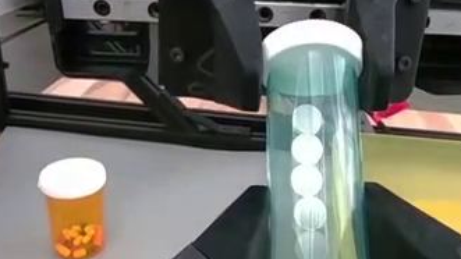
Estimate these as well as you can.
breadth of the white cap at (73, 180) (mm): 45
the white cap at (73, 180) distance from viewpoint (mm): 324
